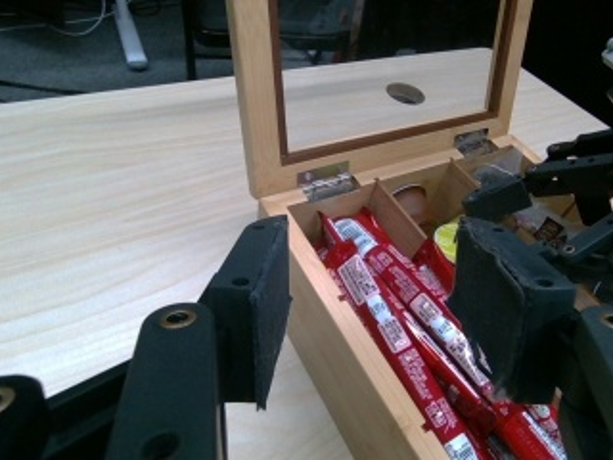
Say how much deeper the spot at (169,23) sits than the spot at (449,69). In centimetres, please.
Approximately 158.9 centimeters
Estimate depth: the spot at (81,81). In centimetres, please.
Approximately 150.5 centimeters
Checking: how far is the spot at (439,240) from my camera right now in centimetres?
Approximately 24.6 centimeters
